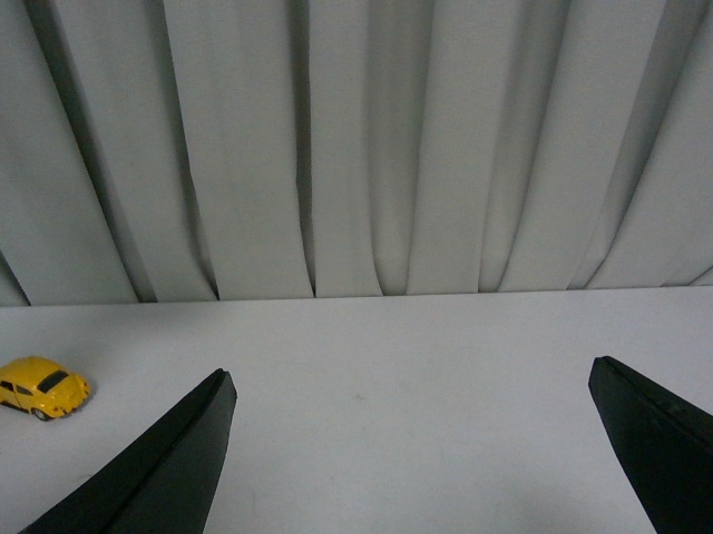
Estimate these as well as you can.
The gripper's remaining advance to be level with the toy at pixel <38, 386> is 22.7 cm.
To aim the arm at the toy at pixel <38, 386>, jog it 30.9 cm left and 23.1 cm down.
